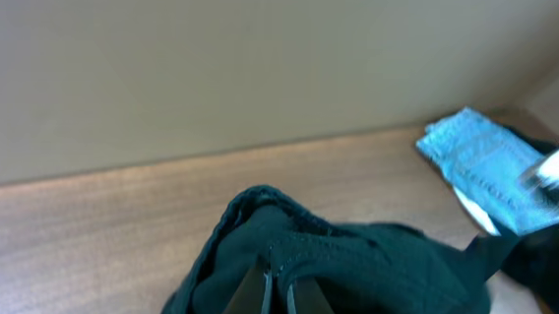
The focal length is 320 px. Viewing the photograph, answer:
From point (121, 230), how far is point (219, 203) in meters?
0.131

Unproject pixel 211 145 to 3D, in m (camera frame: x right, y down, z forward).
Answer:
(-0.107, -0.019, 0.505)

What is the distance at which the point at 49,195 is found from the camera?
1.400 ft

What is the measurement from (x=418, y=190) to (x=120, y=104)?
479mm

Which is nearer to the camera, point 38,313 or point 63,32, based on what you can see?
point 63,32

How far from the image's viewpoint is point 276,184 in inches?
19.84

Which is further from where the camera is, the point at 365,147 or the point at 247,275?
the point at 365,147

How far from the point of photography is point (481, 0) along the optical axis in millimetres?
466

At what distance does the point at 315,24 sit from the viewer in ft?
1.310

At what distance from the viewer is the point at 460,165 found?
56.9cm

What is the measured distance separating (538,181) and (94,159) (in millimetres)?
505

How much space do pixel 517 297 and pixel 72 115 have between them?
631 mm

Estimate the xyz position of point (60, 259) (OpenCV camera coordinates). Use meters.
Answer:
(-0.257, 0.120, 0.375)

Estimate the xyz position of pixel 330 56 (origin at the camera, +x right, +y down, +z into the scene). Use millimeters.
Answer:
(72, -142, 450)

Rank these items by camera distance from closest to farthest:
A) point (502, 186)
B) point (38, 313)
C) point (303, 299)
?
point (303, 299), point (38, 313), point (502, 186)

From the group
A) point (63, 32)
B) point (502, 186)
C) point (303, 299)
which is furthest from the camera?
point (502, 186)

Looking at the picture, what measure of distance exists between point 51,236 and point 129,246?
0.307ft

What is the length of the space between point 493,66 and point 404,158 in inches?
10.24

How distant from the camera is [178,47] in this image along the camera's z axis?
36.0cm

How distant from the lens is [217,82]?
41.5 centimetres

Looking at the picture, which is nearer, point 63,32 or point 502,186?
point 63,32

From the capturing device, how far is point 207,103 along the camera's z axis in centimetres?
43.8

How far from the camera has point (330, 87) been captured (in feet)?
1.639
